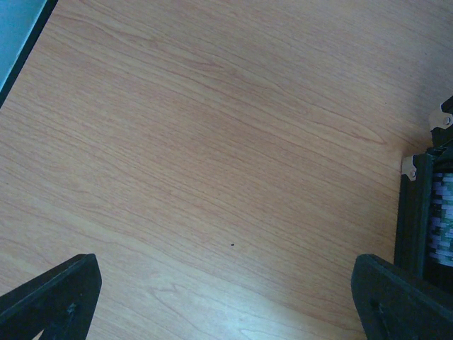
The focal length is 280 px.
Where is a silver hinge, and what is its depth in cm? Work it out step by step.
Position in the image: (408, 168)
Edges: (409, 156), (409, 178)
Span in pixels = 178 - 156 = 22 px
Physical span ≈ 1.9 cm
Distance from the camera = focal length * physical span / span in pixels = 280 * 1.9 / 22 = 24.2 cm
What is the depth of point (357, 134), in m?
0.245
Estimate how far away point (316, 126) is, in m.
0.246
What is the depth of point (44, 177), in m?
0.243
